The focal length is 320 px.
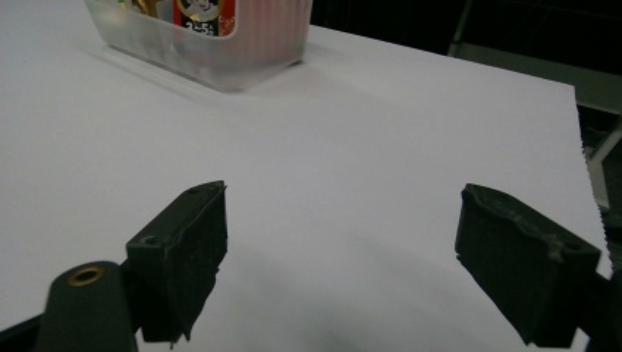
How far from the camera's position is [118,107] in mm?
265

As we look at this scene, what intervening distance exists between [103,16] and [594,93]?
1.75 metres

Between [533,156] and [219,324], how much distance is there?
0.827 ft

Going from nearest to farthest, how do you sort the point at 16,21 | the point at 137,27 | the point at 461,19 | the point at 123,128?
the point at 123,128, the point at 137,27, the point at 16,21, the point at 461,19

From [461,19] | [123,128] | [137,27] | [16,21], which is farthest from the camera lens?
[461,19]

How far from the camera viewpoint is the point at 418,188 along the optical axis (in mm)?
207

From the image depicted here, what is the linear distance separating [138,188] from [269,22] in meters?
0.19

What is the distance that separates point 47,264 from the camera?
0.15m

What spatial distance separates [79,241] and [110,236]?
0.56 inches

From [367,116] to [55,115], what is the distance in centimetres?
25.4

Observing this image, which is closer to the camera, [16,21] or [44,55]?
[44,55]

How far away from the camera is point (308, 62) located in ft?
1.22

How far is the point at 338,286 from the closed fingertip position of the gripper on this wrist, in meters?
0.06

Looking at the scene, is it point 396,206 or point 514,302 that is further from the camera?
point 396,206

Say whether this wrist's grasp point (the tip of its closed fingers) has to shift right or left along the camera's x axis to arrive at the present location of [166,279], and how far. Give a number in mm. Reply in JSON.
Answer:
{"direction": "left", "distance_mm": 38}

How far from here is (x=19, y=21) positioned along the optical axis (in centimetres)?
42.5

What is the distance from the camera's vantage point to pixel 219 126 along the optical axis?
0.825 feet

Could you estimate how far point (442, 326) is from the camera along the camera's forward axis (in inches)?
5.40

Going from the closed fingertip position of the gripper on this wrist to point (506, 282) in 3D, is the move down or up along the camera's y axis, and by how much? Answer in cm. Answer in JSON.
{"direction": "down", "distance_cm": 1.9}

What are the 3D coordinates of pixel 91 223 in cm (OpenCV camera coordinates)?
(-11.8, 2.6, 17.0)

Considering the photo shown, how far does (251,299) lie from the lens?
14.2 cm

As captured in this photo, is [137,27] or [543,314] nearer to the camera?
[543,314]

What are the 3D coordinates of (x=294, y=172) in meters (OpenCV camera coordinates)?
(-0.011, -0.002, 0.214)

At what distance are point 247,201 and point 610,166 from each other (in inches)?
77.46

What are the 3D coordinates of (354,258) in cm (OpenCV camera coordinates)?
(2.2, 4.2, 16.2)

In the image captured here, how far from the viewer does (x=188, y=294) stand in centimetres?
7.2

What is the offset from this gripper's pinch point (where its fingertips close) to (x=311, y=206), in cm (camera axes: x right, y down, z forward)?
(-0.8, 1.1, 7.8)
